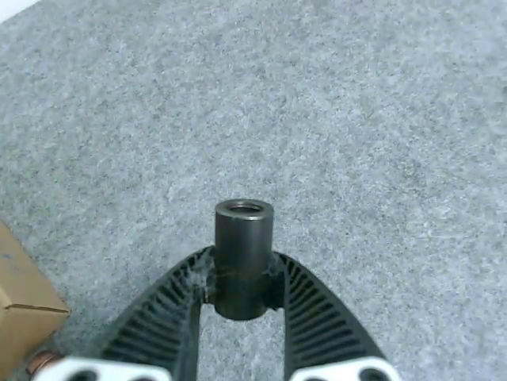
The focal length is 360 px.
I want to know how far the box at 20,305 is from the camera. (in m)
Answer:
0.192
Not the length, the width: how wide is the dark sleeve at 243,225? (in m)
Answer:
0.018
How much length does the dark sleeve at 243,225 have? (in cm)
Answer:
3.8
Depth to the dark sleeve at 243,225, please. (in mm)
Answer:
106
